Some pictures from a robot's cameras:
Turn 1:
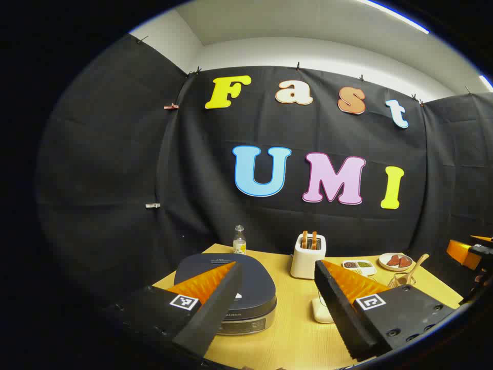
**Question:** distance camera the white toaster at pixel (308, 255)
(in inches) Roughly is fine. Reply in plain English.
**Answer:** Looks like 20 in.

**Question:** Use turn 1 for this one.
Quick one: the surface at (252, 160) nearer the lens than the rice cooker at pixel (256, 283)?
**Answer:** Nope.

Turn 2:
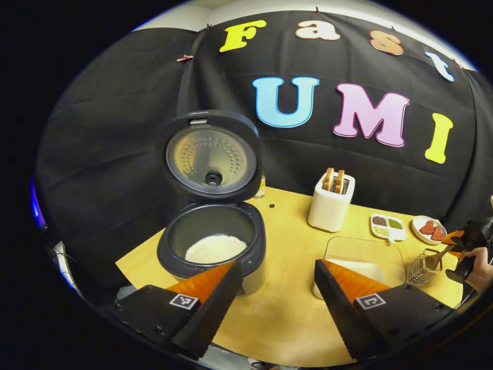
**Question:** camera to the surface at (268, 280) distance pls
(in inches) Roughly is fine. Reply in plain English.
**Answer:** It's roughly 13 in from the lens.

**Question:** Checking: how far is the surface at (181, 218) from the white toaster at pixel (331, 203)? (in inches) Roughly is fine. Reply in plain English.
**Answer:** The distance is about 16 in.

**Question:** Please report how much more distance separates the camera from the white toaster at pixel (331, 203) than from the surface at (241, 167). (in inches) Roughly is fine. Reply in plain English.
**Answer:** My estimate is 3 in.

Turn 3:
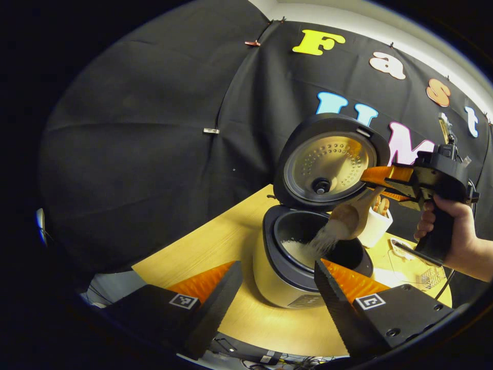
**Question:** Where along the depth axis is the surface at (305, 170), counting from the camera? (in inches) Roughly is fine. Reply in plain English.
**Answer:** It's 12 in away.

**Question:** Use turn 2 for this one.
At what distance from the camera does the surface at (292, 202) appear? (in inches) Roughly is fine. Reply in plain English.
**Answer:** Maybe 27 in.

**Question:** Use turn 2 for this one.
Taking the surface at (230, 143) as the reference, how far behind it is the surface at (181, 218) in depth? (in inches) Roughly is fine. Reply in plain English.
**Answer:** 2 in behind.

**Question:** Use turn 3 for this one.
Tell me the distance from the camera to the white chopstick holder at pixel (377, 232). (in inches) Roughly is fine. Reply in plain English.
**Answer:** It's about 17 in away.

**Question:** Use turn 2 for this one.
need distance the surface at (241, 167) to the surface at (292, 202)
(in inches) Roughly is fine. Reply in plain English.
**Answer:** Just about 16 in.

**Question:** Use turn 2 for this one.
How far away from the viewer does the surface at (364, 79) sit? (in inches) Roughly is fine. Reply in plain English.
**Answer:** Somewhere near 18 in.

